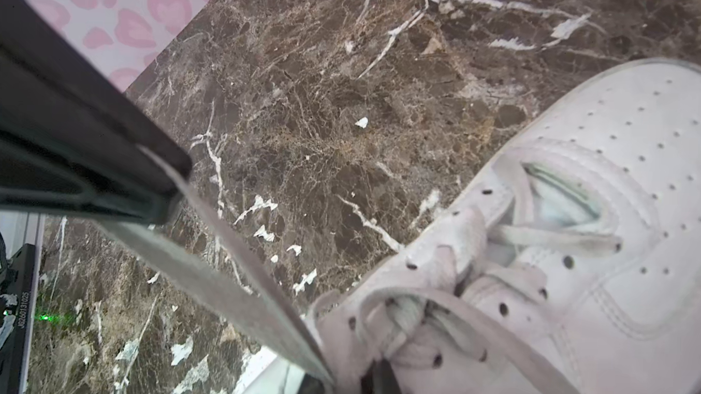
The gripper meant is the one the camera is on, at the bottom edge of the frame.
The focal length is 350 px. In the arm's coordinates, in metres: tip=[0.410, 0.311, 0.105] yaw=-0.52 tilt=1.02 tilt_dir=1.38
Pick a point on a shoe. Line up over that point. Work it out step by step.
Shoe: pixel (555, 318)
Spot straight below the gripper: (440, 379)
Gap right in the picture ≈ 0.055 m
Gap up in the picture ≈ 0.015 m
Picture right, in the arm's axes = (cos(yaw), sin(yaw)) = (cos(-0.52), sin(-0.52)) = (0.868, -0.497)
Picture up, in the arm's axes = (-sin(yaw), cos(yaw)) = (0.497, 0.868)
Move = gap right × picture right + gap up × picture up = 0.055 × (0.868, -0.497) + 0.015 × (0.497, 0.868) = (0.055, -0.014) m
Goal = tip + move = (0.410, 0.311) + (0.055, -0.014) = (0.465, 0.297) m
Length of the move = √(0.055² + (-0.014)²) = 0.057 m
Already lined up (within 0.02 m)? 0.057 ≥ 0.02, so no
